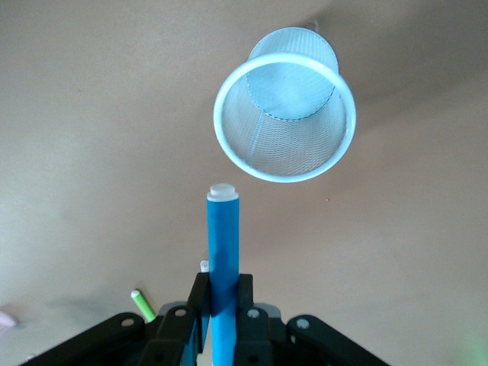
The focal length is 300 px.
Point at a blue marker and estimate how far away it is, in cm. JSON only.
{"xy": [223, 198], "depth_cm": 13.8}
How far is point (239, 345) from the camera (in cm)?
9.4
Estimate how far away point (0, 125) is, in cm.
36.8
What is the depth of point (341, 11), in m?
0.224
